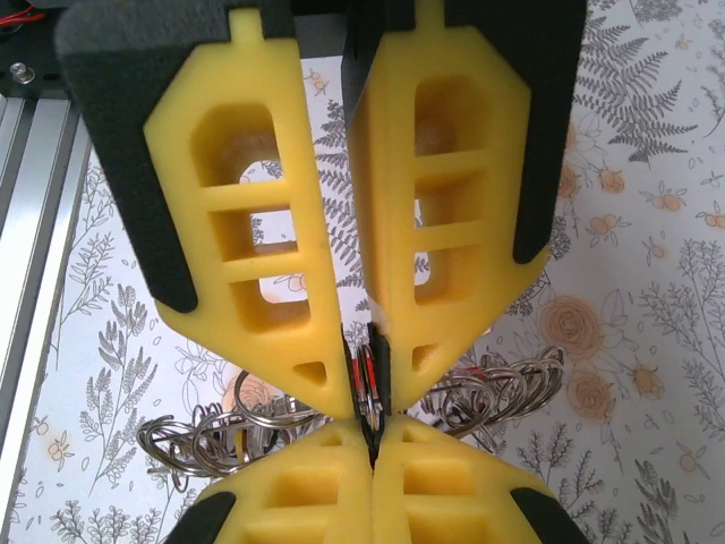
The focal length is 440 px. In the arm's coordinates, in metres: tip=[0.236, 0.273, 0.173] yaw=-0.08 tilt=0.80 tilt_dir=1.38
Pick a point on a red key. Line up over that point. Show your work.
Red key: at (364, 385)
Where the gripper would land: (338, 438)
Gap right in the picture ≈ -0.003 m
Gap up in the picture ≈ 0.010 m
Picture right, in the arm's axes = (cos(yaw), sin(yaw)) = (cos(-0.08), sin(-0.08)) = (0.997, -0.080)
Picture up, in the arm's axes = (-sin(yaw), cos(yaw)) = (0.080, 0.997)
Move = gap right × picture right + gap up × picture up = -0.003 × (0.997, -0.080) + 0.010 × (0.080, 0.997) = (-0.002, 0.010) m
New position = tip + move = (0.236, 0.273) + (-0.002, 0.010) = (0.234, 0.283) m
Length of the move = √((-0.002)² + 0.010²) = 0.010 m
Lined up to begin with (within 0.02 m)? 0.010 < 0.02, so yes
